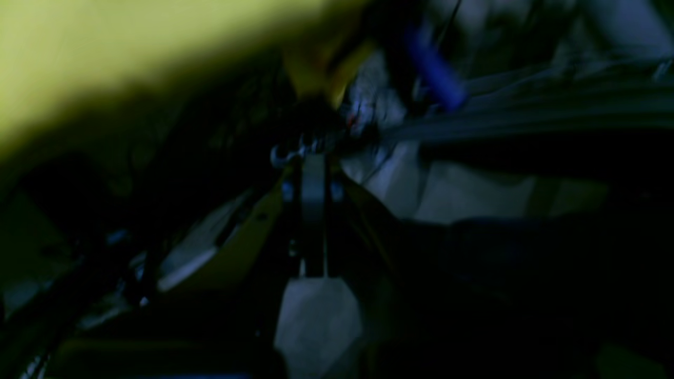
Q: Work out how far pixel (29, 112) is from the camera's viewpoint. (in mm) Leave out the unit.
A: 116
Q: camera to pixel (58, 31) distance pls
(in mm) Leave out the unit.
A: 112
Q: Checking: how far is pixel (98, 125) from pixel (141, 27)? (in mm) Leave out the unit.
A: 48
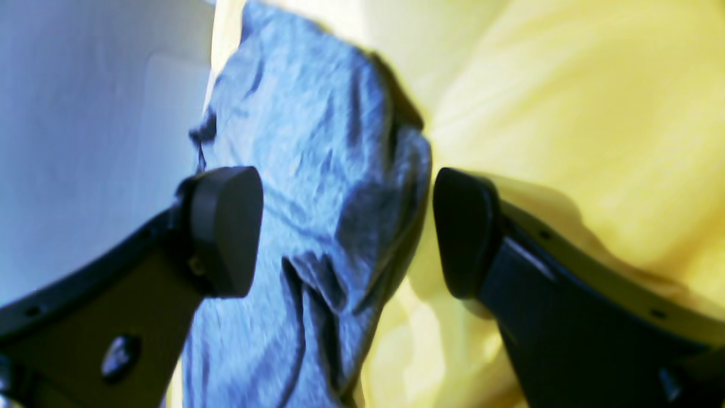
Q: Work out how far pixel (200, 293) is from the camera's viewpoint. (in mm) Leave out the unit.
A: 88
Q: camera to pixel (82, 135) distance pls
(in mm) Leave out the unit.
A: 545
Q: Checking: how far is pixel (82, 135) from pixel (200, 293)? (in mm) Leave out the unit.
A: 659
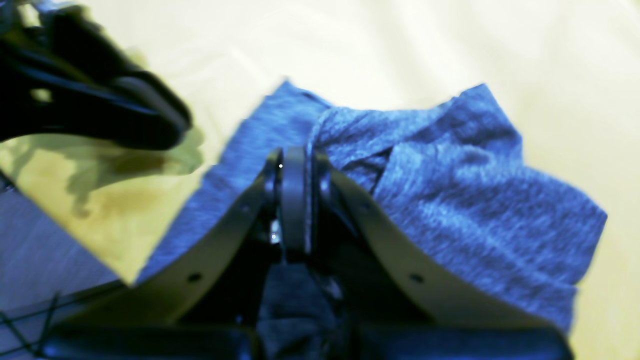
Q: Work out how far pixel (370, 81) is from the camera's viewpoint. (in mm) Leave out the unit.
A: 194
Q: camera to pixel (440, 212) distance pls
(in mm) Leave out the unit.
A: 163
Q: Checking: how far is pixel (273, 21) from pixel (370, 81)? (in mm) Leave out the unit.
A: 88
